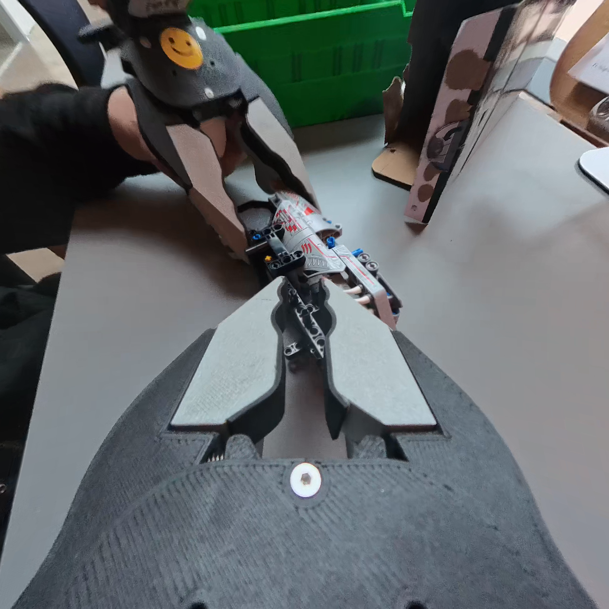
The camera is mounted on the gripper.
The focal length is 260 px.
Point (x=326, y=450) appears at a camera distance of 6.3 inches.
Measured in 3D, the distance from point (x=474, y=14) to point (x=575, y=473) is 12.8 inches.
Of the pair point (x=583, y=299) and point (x=304, y=439), the one farther out is point (x=583, y=299).
Straight-line distance, point (x=406, y=311) to point (x=304, y=439): 4.8 inches.
Seen from the camera, point (x=575, y=473) lies at a depth of 5.8 inches.
From the viewpoint of this photo, point (x=474, y=14) is 7.7 inches away.
Comparing point (x=406, y=311) and point (x=401, y=421), the more distant object is point (x=406, y=311).
